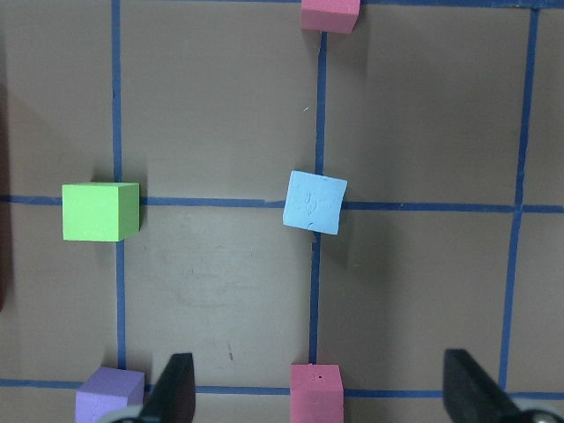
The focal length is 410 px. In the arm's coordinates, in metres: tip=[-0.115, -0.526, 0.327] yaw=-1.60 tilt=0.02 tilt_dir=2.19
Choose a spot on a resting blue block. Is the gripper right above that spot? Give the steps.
Resting blue block: pixel (314, 198)
Where the gripper would land: (298, 227)
Gap right in the picture ≈ 0.016 m
Gap up in the picture ≈ 0.039 m
Picture right, in the arm's axes = (cos(yaw), sin(yaw)) = (cos(-1.60), sin(-1.60)) = (-0.029, -1.000)
Picture up, in the arm's axes = (-sin(yaw), cos(yaw)) = (1.000, -0.029)
Move = gap right × picture right + gap up × picture up = 0.016 × (-0.029, -1.000) + 0.039 × (1.000, -0.029) = (0.039, -0.017) m
Target = tip + move = (-0.115, -0.526) + (0.039, -0.017) = (-0.076, -0.543) m
Length of the move = √(0.039² + (-0.017)²) = 0.043 m
Lined up (within 0.02 m)? 0.043 ≥ 0.02, so no
